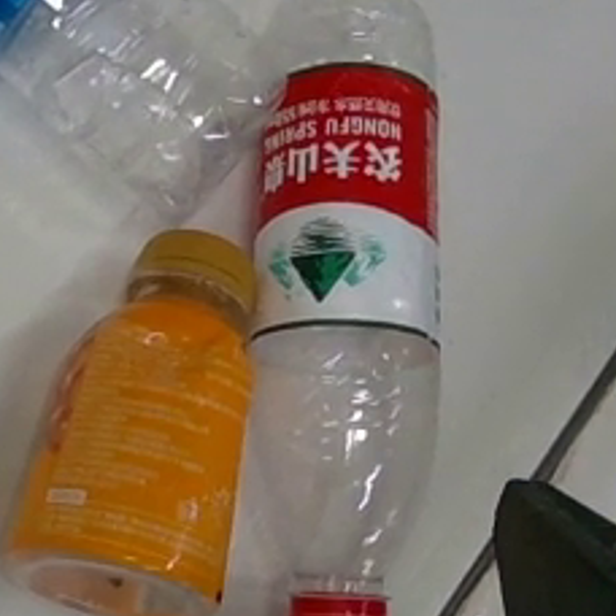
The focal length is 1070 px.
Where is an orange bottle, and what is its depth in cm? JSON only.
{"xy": [122, 528], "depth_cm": 27.8}
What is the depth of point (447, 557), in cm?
39.8
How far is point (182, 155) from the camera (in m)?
0.354
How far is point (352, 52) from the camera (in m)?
0.362
